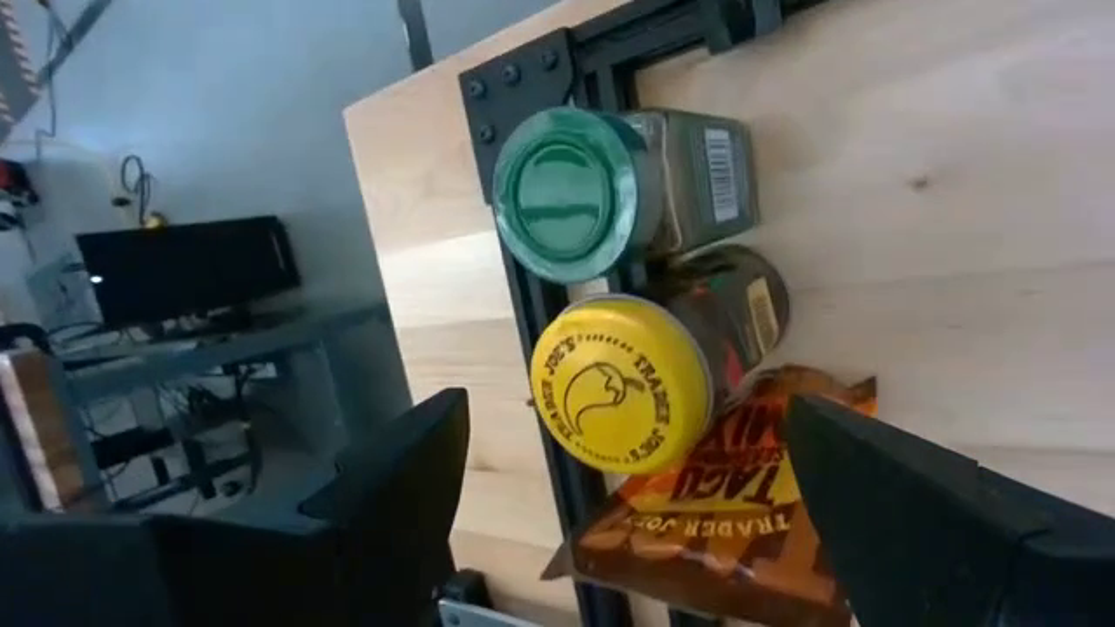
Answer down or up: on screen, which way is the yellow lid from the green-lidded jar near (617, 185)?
down
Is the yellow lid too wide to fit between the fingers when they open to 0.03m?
yes
